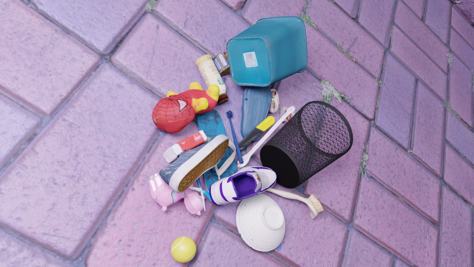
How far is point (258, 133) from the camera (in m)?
1.09
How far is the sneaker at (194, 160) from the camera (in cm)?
90.2
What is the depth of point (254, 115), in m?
1.12
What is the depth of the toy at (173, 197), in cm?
91.7
